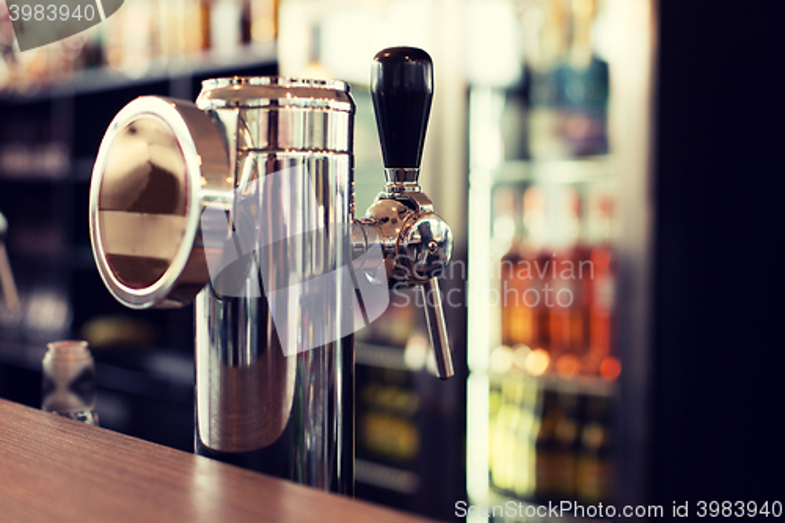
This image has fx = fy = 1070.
The object referred to as the black tap handle is roughly 9.7 cm long.
The width across the polished metal cylinder works out to 9.9 cm.
In reality, the black tap handle is 4.5 cm wide.
